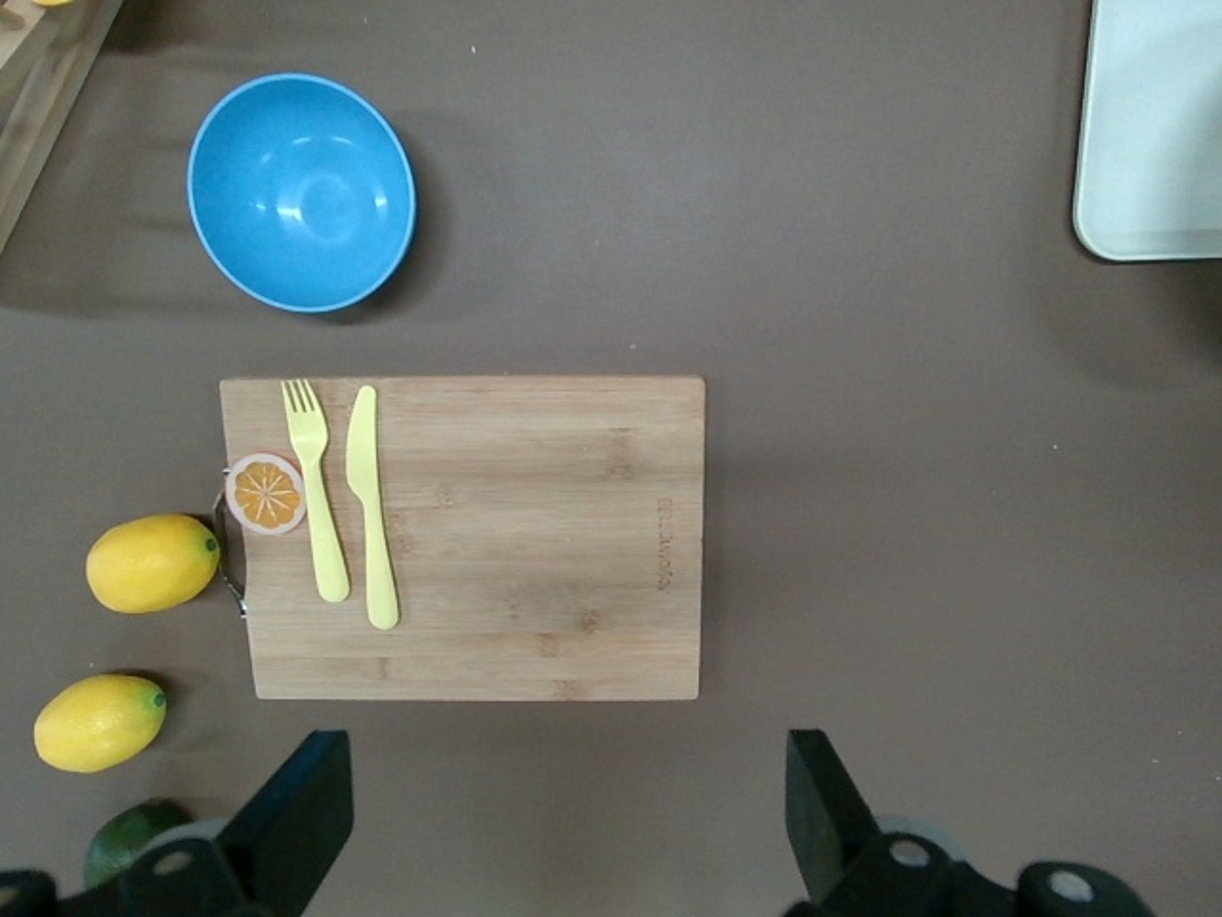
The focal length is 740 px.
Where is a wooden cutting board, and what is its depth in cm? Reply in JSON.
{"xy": [545, 495], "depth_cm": 51.3}
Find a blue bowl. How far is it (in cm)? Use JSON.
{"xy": [298, 172], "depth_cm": 46.7}
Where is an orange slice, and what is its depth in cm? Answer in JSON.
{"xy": [264, 491], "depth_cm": 50.9}
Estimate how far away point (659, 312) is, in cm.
50.1
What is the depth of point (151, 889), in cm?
9.8
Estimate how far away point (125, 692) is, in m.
0.520
